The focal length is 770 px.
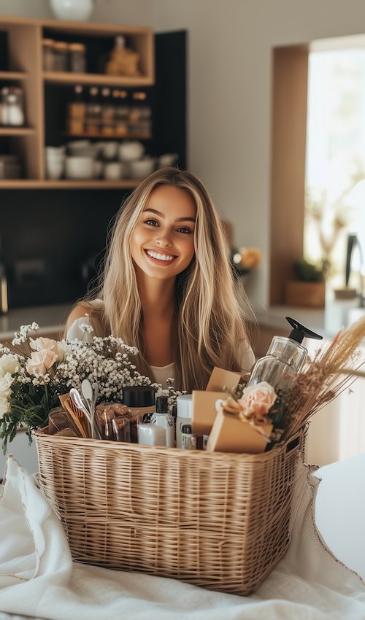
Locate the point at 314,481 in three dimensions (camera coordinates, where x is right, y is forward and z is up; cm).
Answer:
(22, 126, -28)

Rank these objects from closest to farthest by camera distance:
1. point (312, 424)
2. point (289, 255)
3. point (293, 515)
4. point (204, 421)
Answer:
point (204, 421), point (293, 515), point (312, 424), point (289, 255)

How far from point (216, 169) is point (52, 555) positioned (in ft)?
10.7

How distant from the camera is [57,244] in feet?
13.7

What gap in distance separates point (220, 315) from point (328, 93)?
12.5 feet

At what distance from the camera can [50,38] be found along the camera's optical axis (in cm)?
389

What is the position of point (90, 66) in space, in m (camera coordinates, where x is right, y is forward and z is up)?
(-0.49, 4.09, 1.29)

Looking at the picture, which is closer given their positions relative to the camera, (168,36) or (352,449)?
(352,449)

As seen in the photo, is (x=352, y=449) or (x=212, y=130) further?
(x=212, y=130)

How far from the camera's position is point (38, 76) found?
3605 millimetres

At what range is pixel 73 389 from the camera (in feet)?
3.68

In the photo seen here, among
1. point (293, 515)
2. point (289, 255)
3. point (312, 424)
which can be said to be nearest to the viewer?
point (293, 515)

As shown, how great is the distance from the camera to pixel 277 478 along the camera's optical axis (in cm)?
108

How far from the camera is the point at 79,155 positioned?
3916 millimetres

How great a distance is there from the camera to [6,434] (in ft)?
4.01

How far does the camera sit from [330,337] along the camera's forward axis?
3391 millimetres

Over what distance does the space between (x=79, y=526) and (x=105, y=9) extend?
3539mm

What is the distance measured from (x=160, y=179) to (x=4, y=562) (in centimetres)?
94

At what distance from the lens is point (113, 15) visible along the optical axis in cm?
412

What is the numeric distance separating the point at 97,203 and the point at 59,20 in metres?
1.01

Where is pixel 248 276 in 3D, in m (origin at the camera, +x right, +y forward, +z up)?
(0.34, 4.02, 0.18)

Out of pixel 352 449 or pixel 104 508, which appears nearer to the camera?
pixel 104 508

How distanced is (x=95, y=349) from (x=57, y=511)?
349 mm
